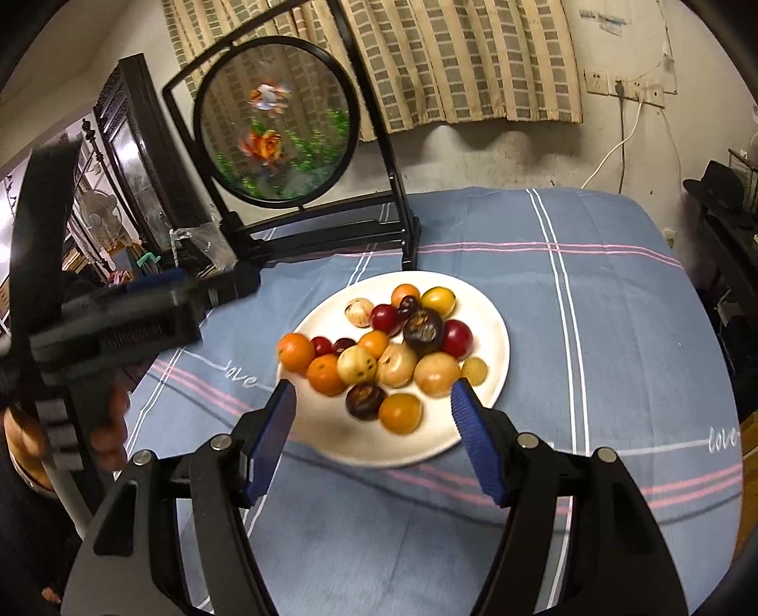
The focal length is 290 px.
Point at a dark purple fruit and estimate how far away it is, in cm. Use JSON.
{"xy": [364, 401], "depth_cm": 27.0}
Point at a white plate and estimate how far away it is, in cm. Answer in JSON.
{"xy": [325, 424], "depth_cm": 28.2}
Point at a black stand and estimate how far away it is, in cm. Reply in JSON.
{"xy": [403, 231], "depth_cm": 42.1}
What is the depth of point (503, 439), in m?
0.08
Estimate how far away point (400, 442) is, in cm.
24.8
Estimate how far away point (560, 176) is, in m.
0.81
